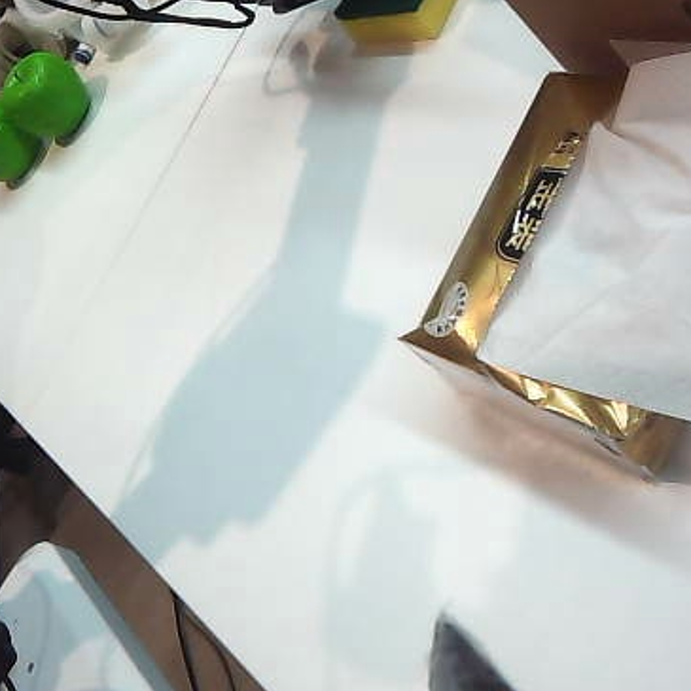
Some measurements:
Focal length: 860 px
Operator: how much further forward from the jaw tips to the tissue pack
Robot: 16.7 centimetres
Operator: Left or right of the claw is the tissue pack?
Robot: right
